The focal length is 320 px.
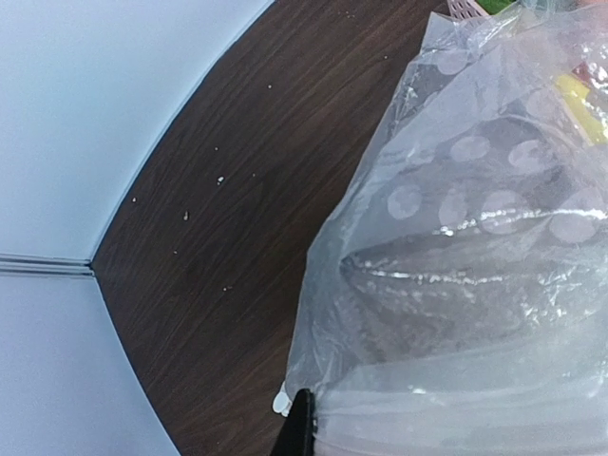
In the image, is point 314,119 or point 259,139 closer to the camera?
point 314,119

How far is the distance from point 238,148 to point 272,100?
7.6 centimetres

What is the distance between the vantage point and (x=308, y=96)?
0.36m

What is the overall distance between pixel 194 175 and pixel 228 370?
0.27m

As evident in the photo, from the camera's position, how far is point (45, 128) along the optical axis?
1.148 ft

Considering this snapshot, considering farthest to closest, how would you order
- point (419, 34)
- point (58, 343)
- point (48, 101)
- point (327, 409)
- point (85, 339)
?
1. point (85, 339)
2. point (58, 343)
3. point (48, 101)
4. point (419, 34)
5. point (327, 409)

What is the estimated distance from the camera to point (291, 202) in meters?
0.35

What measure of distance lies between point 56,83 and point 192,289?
36.5cm

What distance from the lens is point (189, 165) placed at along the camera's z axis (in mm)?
437

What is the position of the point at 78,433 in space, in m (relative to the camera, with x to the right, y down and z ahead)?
(-0.364, 0.304, 0.341)

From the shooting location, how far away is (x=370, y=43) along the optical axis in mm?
326

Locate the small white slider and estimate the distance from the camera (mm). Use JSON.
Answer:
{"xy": [279, 403], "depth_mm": 333}

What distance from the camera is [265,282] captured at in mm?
357

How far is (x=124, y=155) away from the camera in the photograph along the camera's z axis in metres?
0.49

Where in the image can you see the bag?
[456,238]

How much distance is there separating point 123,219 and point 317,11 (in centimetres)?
46.8

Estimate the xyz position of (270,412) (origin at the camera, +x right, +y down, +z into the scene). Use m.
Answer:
(-0.050, 0.206, 0.338)

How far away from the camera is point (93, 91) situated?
0.37m
